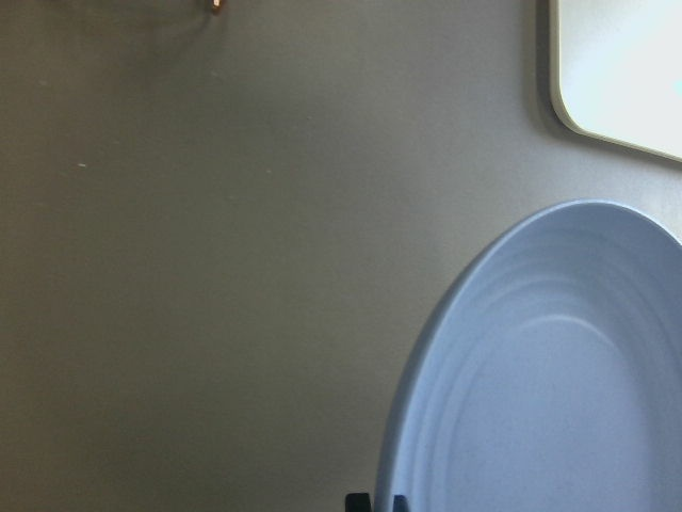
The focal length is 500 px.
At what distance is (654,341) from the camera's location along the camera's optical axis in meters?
0.23

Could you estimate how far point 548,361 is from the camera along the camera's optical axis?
0.682 ft

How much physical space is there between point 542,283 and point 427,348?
74 mm

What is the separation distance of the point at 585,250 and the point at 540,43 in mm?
238

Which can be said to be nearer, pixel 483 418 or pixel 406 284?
pixel 483 418

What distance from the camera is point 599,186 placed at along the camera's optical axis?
0.39 m

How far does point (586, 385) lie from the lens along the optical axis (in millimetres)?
216

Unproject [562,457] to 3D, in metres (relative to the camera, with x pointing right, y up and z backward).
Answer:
(0.091, -0.082, -0.205)

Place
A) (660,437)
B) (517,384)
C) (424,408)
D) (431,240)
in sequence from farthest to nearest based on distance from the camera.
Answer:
(431,240)
(660,437)
(517,384)
(424,408)

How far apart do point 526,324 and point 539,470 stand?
59 millimetres

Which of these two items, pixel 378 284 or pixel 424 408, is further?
pixel 378 284

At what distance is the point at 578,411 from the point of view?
21.2 centimetres

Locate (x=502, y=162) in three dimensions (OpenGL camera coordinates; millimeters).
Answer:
(112, 67, -346)

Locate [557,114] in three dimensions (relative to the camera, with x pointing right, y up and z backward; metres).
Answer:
(0.162, 0.108, -0.372)

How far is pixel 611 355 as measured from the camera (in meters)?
0.22

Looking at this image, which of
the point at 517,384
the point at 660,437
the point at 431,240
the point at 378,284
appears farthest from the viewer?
the point at 431,240

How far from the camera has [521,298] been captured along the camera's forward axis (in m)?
0.20

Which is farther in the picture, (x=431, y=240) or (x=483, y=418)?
(x=431, y=240)

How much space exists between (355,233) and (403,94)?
0.10m

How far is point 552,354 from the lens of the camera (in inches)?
8.23

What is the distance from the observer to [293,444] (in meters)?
0.25

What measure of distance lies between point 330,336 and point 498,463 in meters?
0.11

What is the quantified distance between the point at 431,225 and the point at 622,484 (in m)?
0.17
